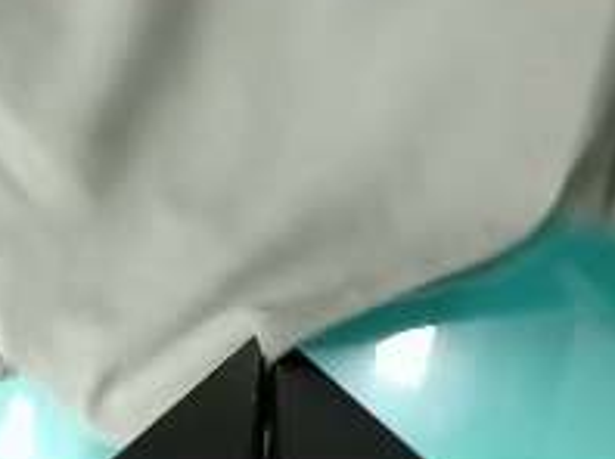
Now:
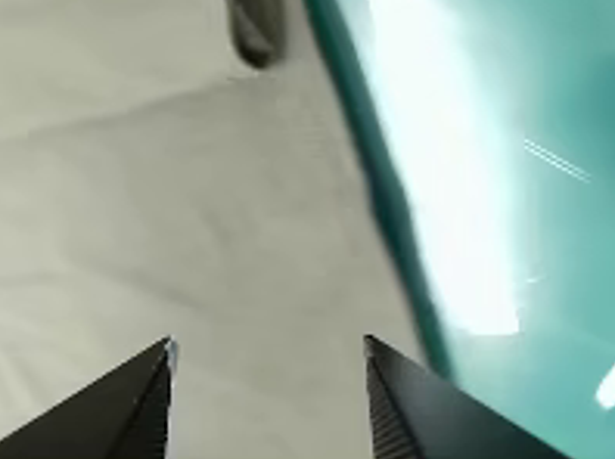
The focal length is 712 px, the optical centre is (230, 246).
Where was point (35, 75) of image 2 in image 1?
out of view
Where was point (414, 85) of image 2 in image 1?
out of view
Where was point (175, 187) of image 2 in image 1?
out of view
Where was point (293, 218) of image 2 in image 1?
out of view
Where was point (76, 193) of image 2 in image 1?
out of view
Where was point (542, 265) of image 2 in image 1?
out of view
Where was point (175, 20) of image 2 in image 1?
out of view
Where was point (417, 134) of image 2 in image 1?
out of view
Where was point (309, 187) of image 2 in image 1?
out of view
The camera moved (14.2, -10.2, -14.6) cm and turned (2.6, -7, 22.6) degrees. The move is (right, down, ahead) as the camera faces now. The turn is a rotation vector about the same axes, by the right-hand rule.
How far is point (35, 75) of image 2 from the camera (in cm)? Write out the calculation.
Same point in image 1: out of view, so can't triangulate
Estimated depth ≈ 35.7 cm
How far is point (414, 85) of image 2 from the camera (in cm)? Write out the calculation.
Same point in image 1: out of view, so can't triangulate
Estimated depth ≈ 25.2 cm
